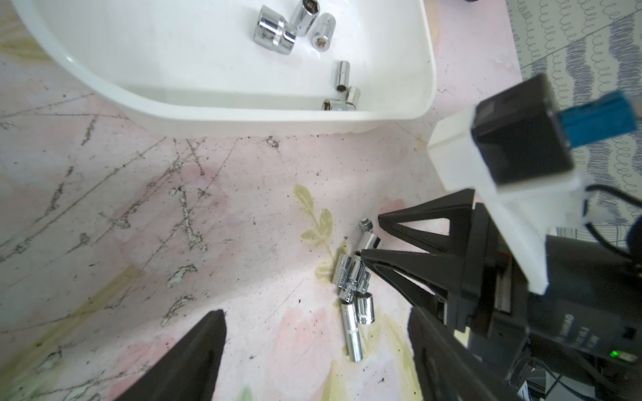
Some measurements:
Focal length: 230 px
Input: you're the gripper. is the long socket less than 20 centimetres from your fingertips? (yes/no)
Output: yes
